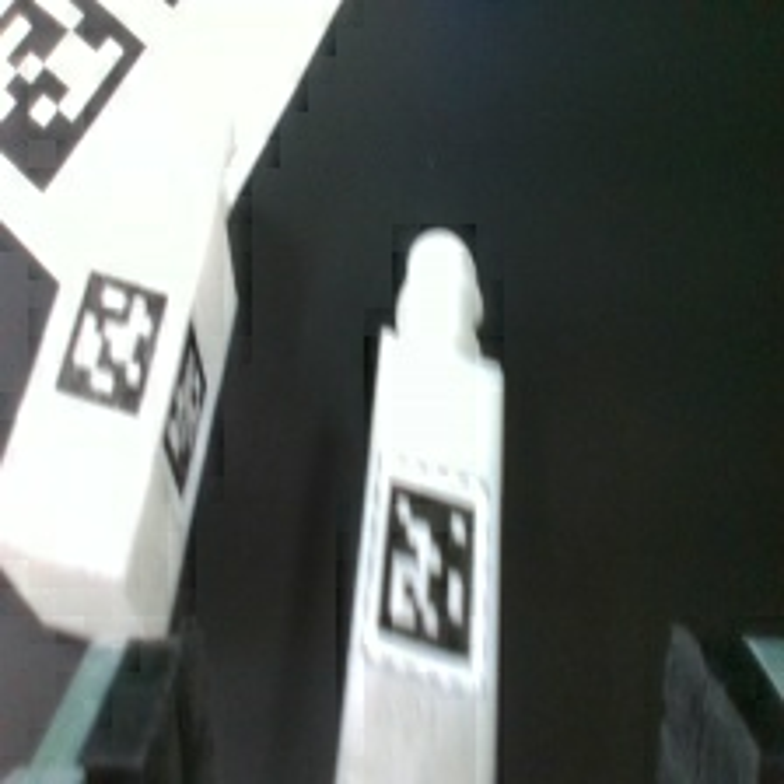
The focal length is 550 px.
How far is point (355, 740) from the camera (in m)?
0.108
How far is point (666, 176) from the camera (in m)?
0.203
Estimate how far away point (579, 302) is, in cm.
18.1
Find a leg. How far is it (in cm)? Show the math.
Pixel: (435, 474)
Endpoints: (367, 508), (500, 511)
Size in the image = √((500 - 367)² + (511 - 508)²) = 133 px
Real size ≈ 3.0 cm
Distance from the camera = focal length · real size / size in the image = 550 · 3.0 / 133 = 12.4 cm
